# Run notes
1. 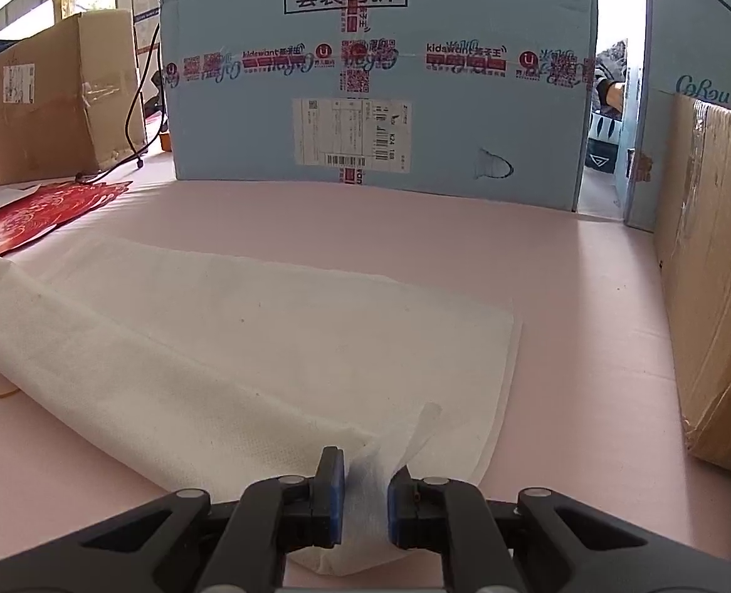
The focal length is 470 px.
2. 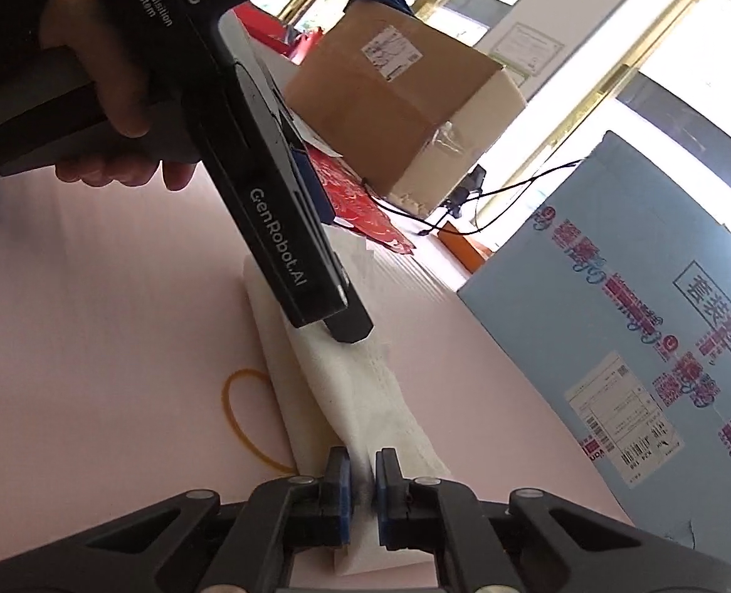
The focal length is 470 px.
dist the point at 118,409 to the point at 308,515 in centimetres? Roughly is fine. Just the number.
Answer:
8
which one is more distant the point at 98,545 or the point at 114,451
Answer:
point at 114,451
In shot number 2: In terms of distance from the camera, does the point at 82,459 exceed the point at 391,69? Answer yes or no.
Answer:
no
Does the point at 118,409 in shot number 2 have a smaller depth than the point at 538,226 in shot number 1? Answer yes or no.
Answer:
yes
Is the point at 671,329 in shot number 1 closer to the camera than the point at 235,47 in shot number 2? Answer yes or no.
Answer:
no
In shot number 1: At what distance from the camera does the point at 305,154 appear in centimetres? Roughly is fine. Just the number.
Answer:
49
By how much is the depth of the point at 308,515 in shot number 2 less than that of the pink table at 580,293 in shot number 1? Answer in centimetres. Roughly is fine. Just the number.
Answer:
20
